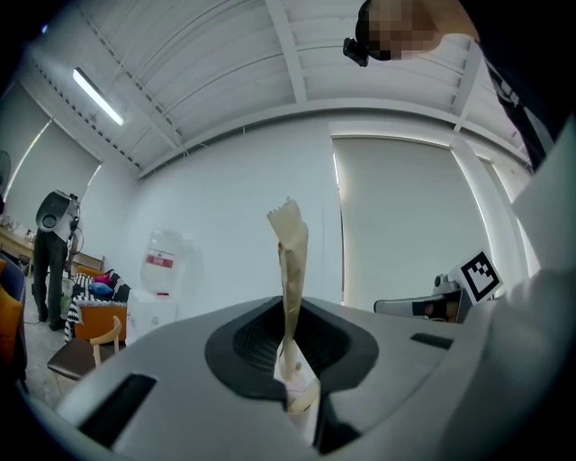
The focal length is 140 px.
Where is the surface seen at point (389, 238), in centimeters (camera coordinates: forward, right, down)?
(83.7, 72.2, 5.3)

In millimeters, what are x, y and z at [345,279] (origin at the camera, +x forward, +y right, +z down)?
(805, 367, 313)

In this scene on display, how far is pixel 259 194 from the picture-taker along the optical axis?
99.0cm

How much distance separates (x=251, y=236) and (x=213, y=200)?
0.58 metres

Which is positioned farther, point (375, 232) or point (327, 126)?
point (327, 126)

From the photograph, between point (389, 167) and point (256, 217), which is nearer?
point (256, 217)

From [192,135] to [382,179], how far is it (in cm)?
268.4

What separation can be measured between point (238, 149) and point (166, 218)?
1.15 m

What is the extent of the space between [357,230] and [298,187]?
1.718ft

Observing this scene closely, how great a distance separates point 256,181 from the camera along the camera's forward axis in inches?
41.61

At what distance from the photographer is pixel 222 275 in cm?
79.3

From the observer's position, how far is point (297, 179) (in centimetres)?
96.0

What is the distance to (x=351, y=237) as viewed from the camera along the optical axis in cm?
90.4

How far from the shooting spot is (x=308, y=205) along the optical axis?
848 millimetres

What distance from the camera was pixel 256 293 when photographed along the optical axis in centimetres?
69.9

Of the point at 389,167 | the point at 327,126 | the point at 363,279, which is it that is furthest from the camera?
the point at 327,126

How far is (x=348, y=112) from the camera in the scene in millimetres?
1239

